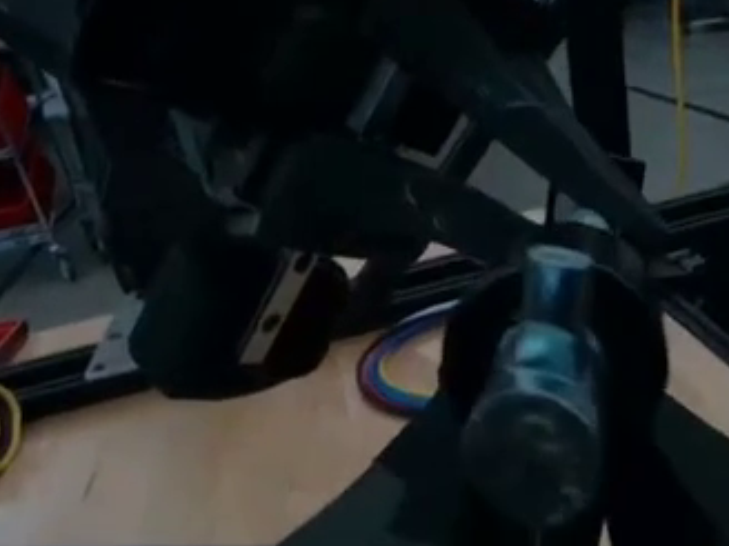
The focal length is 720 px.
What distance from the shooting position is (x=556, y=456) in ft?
0.208

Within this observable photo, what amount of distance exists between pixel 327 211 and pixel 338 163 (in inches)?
0.49

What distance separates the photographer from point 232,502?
441 mm

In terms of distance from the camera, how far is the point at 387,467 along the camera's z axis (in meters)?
0.074

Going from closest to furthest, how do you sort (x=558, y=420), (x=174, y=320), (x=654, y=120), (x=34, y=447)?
1. (x=558, y=420)
2. (x=174, y=320)
3. (x=34, y=447)
4. (x=654, y=120)

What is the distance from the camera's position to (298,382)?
0.546 metres

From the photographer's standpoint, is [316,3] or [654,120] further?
[654,120]

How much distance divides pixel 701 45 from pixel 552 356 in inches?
221.63

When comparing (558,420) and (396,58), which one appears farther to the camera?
(396,58)

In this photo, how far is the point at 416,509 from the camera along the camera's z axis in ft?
0.209

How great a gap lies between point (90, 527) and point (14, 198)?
3312 millimetres

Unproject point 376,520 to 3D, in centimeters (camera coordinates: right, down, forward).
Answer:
(0.1, 2.1, 6.2)

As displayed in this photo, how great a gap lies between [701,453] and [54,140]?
3.750 metres

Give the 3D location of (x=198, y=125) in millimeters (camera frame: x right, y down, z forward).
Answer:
(-37, -34, 173)

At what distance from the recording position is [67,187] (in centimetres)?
355.7

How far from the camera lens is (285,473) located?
0.452 metres

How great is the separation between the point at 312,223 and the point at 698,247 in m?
0.521

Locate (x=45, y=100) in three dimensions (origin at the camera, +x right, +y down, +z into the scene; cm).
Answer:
(-139.5, -76.5, 343.9)

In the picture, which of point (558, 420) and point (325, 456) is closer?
point (558, 420)

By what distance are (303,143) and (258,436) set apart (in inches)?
14.34

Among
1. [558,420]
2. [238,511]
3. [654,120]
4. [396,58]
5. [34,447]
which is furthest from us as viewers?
[654,120]

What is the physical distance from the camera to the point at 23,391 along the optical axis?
60.4 centimetres

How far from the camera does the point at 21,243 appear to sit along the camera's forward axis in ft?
11.982
